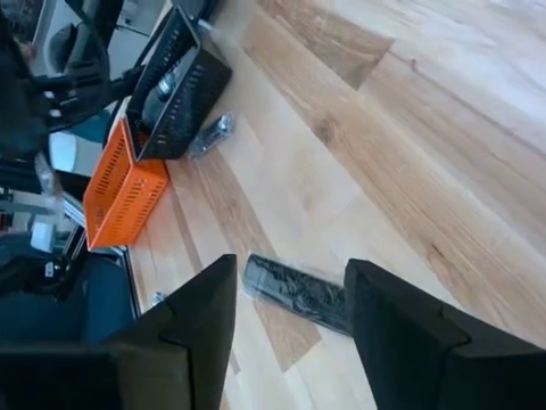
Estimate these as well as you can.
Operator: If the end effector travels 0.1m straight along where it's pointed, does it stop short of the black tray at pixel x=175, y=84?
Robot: yes
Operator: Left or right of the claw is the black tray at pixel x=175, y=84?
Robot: left
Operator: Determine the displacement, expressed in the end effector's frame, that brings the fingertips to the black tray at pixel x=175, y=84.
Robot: 0.105m to the left, 0.038m up, 0.345m forward
